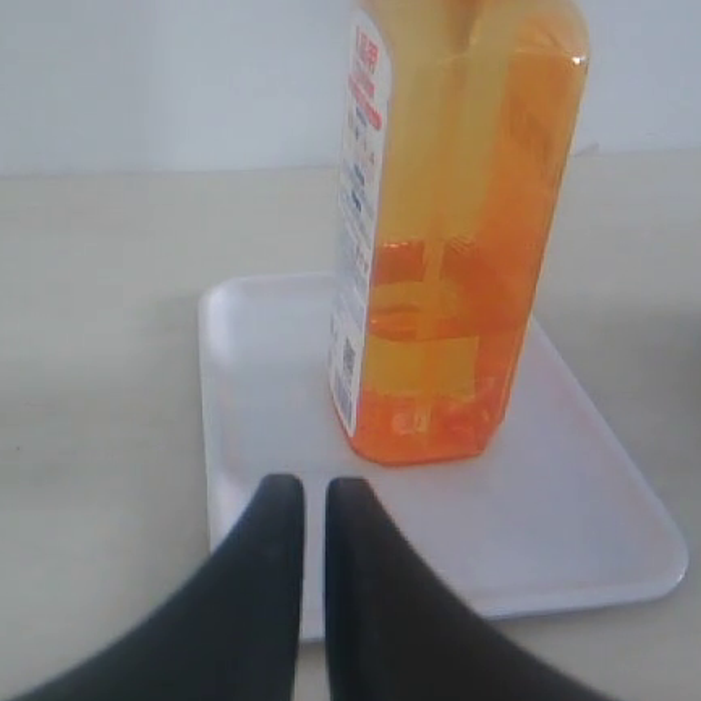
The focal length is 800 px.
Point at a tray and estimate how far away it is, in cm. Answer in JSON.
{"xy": [573, 515], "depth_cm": 35.7}
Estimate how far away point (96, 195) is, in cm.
63.6
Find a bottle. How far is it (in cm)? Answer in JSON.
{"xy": [452, 240], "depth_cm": 30.9}
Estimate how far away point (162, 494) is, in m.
0.367
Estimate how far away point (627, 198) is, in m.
0.640
